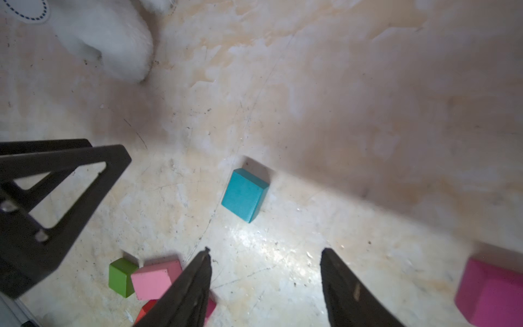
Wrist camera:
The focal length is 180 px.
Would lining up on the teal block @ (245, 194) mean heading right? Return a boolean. false
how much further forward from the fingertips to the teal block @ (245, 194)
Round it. approximately 6 centimetres
